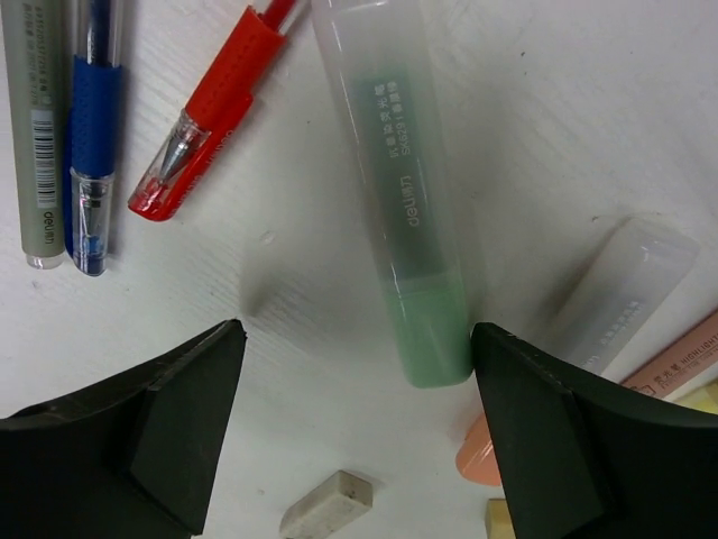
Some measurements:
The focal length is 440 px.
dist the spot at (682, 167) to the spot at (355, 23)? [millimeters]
That's roughly 93 mm.
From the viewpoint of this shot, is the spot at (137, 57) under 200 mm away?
yes
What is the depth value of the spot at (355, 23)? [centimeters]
It's 10.1 cm away.
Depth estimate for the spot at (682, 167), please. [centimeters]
11.6 cm.
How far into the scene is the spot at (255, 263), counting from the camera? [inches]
Looks like 5.5 in.
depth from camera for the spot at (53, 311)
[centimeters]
15.7 cm.
